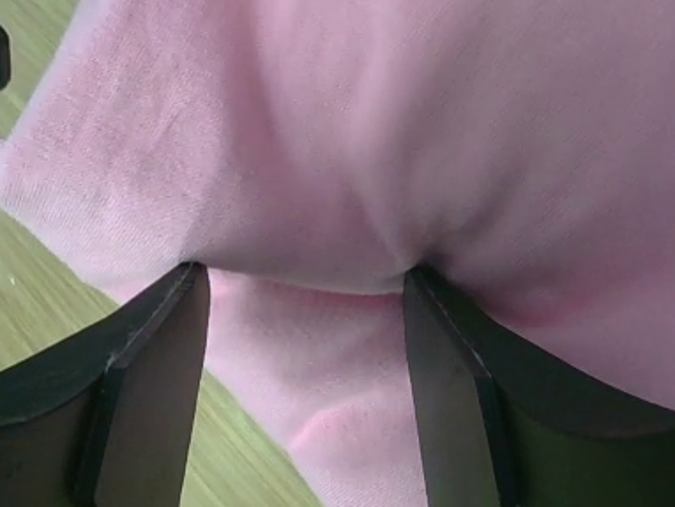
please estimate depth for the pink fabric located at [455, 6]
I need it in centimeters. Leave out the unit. 11.4
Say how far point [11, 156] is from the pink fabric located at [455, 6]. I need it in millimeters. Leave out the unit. 102
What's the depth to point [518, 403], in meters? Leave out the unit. 0.077
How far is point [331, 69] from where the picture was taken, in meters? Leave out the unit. 0.130
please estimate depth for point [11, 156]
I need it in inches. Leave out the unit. 5.9
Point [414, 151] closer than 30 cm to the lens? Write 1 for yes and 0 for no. 1
